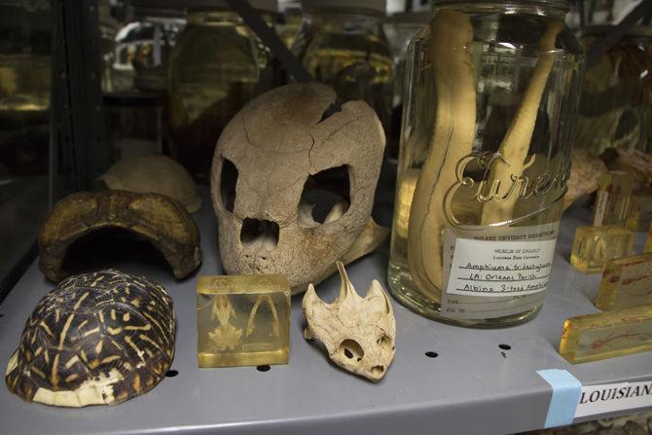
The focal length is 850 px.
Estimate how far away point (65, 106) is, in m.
0.872
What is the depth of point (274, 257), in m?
0.653
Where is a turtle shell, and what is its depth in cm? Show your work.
Location: (94, 342)
Endpoints: (7, 382), (172, 305)
Size in pixels = √((172 − 7)² + (382 − 305)²) = 182 px
Real size ≈ 12.4 cm
Depth = focal length × real size / size in pixels = 850 × 12.4 / 182 = 57.9 cm
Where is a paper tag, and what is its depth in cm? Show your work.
Location: (499, 298)
Endpoints: (441, 303), (556, 237)
Size in pixels = √((556 − 441)² + (303 − 237)²) = 133 px
Real size ≈ 10.3 cm
Depth = focal length × real size / size in pixels = 850 × 10.3 / 133 = 65.8 cm
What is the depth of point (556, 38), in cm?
64.9
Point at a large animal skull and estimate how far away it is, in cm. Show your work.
Location: (289, 183)
Endpoints: (270, 272), (326, 88)
Size in pixels = √((326 − 270)² + (272 − 88)²) = 192 px
Real size ≈ 15.7 cm
Depth = focal length × real size / size in pixels = 850 × 15.7 / 192 = 69.5 cm
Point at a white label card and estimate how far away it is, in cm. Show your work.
Location: (500, 268)
Endpoints: (451, 271), (552, 263)
Size in pixels = √((552 − 451)² + (271 − 263)²) = 101 px
Real size ≈ 7.8 cm
Depth = focal length × real size / size in pixels = 850 × 7.8 / 101 = 65.6 cm
